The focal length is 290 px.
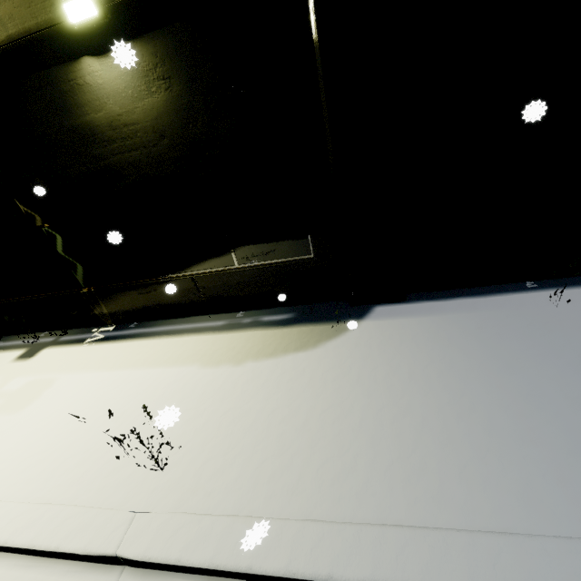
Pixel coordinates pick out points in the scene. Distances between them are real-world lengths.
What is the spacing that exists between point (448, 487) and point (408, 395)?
101 cm

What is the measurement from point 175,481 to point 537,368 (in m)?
4.23

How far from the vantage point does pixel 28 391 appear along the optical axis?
16.6ft

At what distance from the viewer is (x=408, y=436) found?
2.98 m

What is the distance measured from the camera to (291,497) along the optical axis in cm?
270

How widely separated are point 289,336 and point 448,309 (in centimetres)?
260

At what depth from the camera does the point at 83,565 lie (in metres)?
2.74

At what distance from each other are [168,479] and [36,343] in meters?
5.80

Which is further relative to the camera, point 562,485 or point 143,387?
point 143,387

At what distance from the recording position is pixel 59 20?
4.00m

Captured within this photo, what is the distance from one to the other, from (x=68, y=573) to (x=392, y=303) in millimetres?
5148

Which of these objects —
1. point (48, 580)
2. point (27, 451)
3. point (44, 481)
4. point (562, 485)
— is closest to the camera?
point (562, 485)

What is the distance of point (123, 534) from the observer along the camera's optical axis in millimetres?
2711

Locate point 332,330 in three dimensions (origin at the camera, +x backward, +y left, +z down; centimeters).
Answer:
(-478, -69, 66)

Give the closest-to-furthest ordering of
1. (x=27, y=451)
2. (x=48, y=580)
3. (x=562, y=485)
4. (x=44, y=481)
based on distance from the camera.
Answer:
(x=562, y=485) < (x=48, y=580) < (x=44, y=481) < (x=27, y=451)

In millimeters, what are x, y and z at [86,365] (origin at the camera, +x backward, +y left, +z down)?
(-5414, 3798, 1396)

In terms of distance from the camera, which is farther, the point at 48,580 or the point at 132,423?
the point at 132,423

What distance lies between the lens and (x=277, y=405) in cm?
367

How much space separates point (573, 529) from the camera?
212 cm

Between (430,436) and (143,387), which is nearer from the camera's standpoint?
(430,436)

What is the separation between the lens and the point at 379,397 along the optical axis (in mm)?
3467

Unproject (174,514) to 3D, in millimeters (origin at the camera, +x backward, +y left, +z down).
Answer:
(-2758, 1099, 2124)

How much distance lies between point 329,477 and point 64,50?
6503 mm
